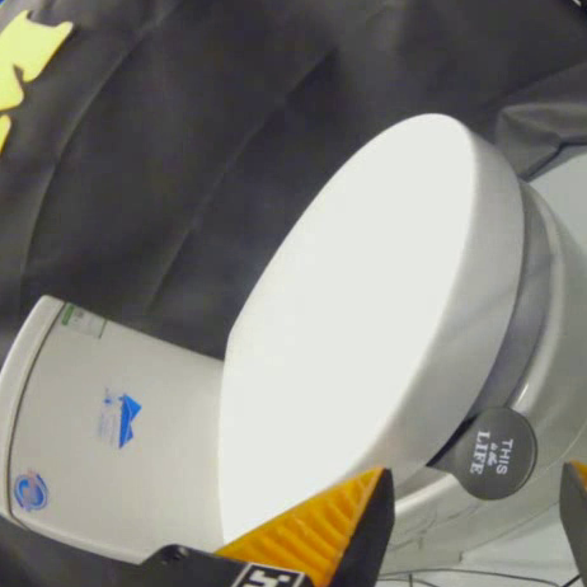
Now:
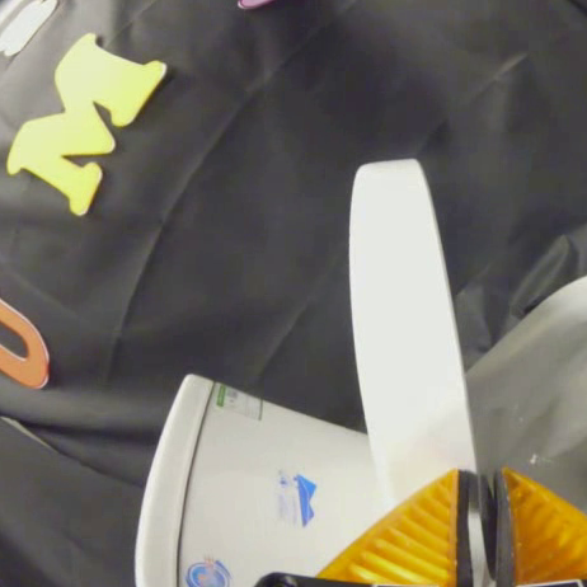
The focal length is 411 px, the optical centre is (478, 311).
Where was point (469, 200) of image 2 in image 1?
[355, 123]
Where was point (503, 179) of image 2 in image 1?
[392, 102]
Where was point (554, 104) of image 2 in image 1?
[450, 26]
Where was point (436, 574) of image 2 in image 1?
on the gripper
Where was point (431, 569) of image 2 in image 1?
on the gripper
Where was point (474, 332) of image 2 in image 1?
hidden
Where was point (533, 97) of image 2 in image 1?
[428, 19]
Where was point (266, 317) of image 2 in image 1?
[153, 248]
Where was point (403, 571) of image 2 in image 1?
on the gripper
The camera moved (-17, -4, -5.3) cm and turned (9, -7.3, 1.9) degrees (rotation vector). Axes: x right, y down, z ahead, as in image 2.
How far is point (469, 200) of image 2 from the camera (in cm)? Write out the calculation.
Match in image 1: (355, 123)
Lens distortion: too large to triangulate
Estimated depth ≈ 100.3 cm
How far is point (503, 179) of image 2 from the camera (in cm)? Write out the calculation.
Match in image 1: (392, 102)
Lens distortion: too large to triangulate
Estimated depth ≈ 98.9 cm
